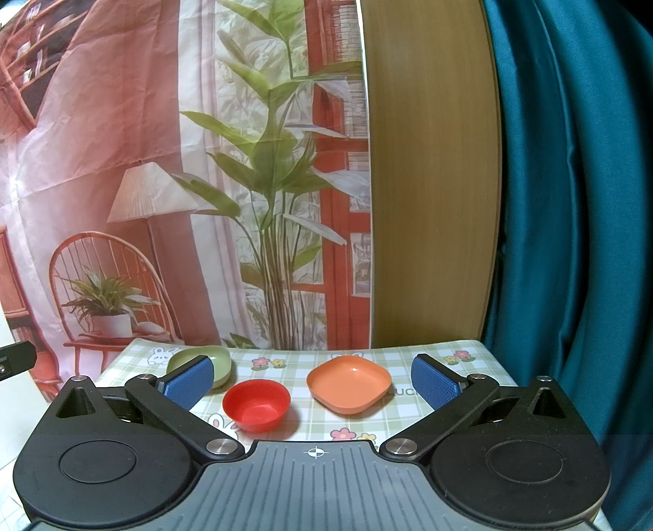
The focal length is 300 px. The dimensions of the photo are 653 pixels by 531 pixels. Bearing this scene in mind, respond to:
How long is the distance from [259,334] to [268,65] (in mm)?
641

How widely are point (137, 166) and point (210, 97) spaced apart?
0.223 m

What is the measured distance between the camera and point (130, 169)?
0.571m

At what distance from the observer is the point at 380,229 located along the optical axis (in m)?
0.654

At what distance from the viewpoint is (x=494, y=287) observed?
0.683 metres

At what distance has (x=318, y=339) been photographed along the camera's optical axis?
30.01 inches

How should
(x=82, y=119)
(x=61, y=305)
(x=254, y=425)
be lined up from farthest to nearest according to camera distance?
(x=61, y=305) > (x=82, y=119) > (x=254, y=425)

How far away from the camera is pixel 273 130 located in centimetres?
56.9

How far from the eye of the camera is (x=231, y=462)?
0.052 metres

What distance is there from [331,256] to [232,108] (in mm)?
391

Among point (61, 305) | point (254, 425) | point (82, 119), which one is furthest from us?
point (61, 305)

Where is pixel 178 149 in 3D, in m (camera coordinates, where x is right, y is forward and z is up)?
(-0.287, 0.566, 0.290)

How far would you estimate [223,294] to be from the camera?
2.374 feet

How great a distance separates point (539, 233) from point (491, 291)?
212 millimetres

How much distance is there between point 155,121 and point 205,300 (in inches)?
17.78

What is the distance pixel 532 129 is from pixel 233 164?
0.680 m

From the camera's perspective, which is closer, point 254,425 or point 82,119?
point 254,425

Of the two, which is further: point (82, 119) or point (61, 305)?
point (61, 305)

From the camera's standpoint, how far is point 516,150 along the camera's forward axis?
0.533m

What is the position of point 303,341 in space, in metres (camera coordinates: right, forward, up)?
(-0.022, 0.772, -0.145)

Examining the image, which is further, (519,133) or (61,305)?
(61,305)

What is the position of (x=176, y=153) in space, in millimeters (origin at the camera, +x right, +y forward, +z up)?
(-294, 569, 282)

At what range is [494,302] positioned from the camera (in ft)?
2.269
